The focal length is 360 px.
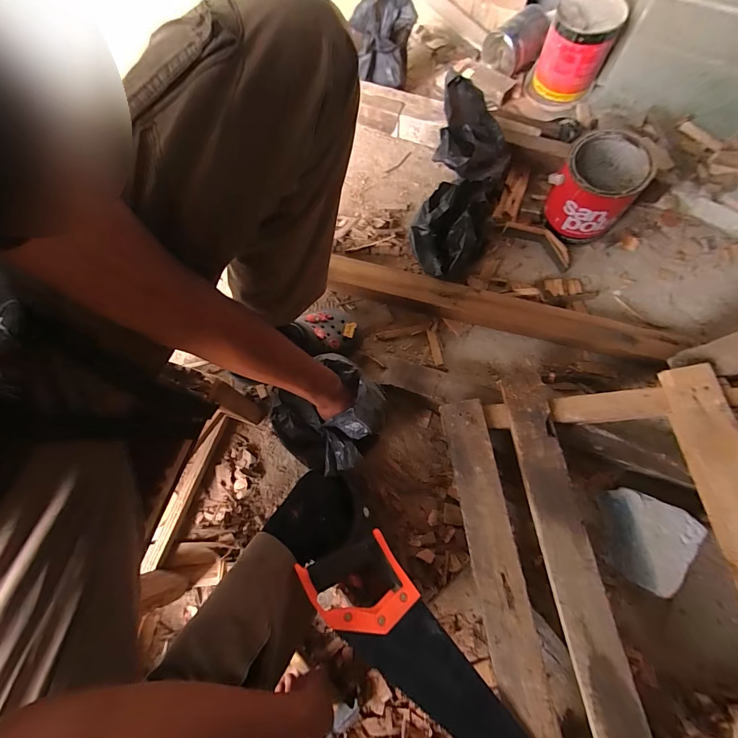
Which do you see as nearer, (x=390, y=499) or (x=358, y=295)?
(x=390, y=499)

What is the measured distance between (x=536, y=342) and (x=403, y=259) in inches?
12.88

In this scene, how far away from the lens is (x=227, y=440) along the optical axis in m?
0.673

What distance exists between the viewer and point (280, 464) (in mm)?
661

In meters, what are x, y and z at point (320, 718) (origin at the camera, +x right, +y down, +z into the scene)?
(-0.055, 0.398, 0.414)

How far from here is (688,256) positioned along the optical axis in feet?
2.598

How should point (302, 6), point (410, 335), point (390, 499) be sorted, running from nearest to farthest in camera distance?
point (302, 6)
point (390, 499)
point (410, 335)

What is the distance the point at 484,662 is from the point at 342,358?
0.489m

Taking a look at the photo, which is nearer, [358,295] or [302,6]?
[302,6]

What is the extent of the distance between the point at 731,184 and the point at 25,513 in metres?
1.362

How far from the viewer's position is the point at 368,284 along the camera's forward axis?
0.726m

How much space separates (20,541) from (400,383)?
51.3 cm

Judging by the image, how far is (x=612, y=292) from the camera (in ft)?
2.504

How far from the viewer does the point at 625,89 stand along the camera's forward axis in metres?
0.890

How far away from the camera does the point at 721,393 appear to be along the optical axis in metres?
0.493

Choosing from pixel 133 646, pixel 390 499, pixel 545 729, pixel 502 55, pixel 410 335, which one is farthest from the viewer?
pixel 502 55

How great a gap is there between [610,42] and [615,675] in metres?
1.242

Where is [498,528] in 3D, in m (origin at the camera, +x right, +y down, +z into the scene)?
(0.180, 0.222, 0.506)

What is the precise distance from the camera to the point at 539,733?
42.7cm

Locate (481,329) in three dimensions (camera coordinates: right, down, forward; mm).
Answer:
(230, -80, 740)

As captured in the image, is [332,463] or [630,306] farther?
[630,306]

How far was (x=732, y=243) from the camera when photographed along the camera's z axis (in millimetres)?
791

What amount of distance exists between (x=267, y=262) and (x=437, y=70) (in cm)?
97.4
